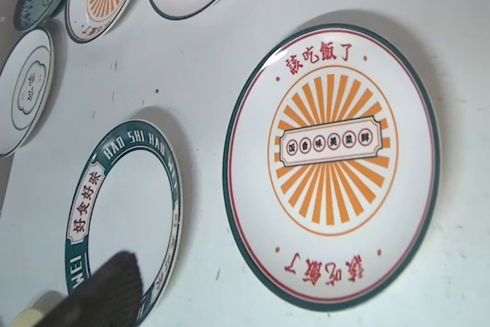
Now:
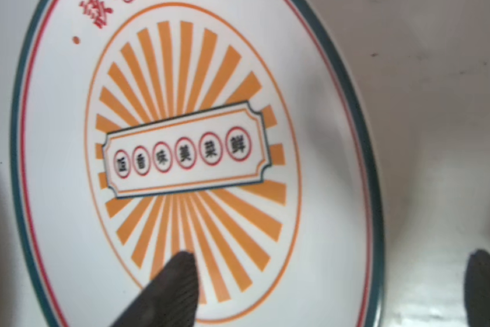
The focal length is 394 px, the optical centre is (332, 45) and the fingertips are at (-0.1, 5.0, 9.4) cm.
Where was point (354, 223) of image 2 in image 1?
[425, 176]
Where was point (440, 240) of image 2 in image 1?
[466, 186]
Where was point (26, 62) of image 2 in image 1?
[248, 87]
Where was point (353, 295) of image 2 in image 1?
[419, 210]
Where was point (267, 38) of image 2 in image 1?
[389, 86]
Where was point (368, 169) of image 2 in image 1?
[436, 150]
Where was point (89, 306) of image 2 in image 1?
[259, 228]
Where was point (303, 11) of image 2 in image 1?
[412, 74]
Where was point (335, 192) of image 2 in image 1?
[415, 162]
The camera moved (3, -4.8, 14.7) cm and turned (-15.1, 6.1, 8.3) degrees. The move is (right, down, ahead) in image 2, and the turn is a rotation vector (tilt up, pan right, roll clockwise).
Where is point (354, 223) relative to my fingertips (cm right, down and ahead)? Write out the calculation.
Same point in image 1: (425, 176)
Lens distortion: small
With the camera's turn undone = (425, 176) rotated by (15.1, -6.1, -8.3) degrees = (388, 56)
Parallax in y = 56 - 223 = -167 px
Pixels from centre = 56 - 45 = 11 px
Depth = (focal length * move down - pixels from centre * move ahead) / parallax = (394 * (-4.8) - 11 * 14.7) / (-167) = (-1891.2 - 161.7) / (-167) = -2052.9 / (-167) = 12.3 cm
Right of the camera ≈ 0.7 cm
Down from the camera ≈ 5.2 cm
Offset = (right, down, depth) - fingertips = (0.7, 5.2, 12.3) - (-0.1, 5.0, 9.4) = (0.8, 0.2, 2.9) cm
If I closed now, would that point be between the fingertips? no
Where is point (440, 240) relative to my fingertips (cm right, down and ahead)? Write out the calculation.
Same point in image 1: (466, 186)
Lens distortion: small
With the camera's turn undone = (466, 186) rotated by (15.1, -6.1, -8.3) degrees = (425, 59)
Parallax in y = 59 - 240 = -181 px
Pixels from centre = 59 - 45 = 14 px
Depth = (focal length * move down - pixels from centre * move ahead) / parallax = (394 * (-4.8) - 14 * 14.7) / (-181) = (-1891.2 - 205.8) / (-181) = -2097 / (-181) = 11.6 cm
Right of the camera ≈ 3.2 cm
Down from the camera ≈ 5.4 cm
Offset = (right, down, depth) - fingertips = (3.2, 5.4, 11.6) - (-0.1, 5.0, 9.4) = (3.3, 0.4, 2.2) cm
If I closed now, would that point be between the fingertips? no
